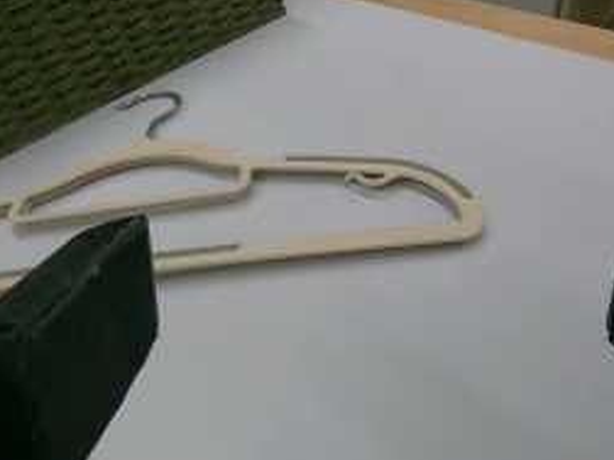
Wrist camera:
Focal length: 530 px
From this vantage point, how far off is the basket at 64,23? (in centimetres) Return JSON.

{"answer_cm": 39.8}

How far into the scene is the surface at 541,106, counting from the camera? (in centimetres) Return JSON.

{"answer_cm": 36.4}

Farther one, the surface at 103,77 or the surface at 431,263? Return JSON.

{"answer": "surface at 103,77"}

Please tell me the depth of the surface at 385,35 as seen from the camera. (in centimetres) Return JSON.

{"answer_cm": 47.4}

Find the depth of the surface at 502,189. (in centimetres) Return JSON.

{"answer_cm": 31.1}

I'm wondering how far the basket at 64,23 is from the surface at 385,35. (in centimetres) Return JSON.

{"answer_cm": 26.4}

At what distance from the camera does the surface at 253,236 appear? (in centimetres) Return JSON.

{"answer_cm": 31.2}

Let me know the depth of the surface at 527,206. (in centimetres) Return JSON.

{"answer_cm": 29.7}

